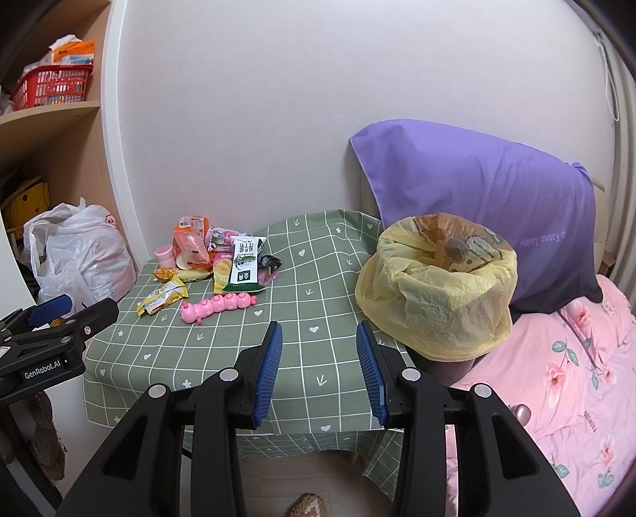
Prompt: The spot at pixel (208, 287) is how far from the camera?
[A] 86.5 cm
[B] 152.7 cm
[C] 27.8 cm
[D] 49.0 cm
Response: D

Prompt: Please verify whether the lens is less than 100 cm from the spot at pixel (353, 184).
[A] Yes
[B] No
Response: A

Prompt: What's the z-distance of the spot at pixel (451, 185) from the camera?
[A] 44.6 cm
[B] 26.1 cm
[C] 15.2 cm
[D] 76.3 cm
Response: A

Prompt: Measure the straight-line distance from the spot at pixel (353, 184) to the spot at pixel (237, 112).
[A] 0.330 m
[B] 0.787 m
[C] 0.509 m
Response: A

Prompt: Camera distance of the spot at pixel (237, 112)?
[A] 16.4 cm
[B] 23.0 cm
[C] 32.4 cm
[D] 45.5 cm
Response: D

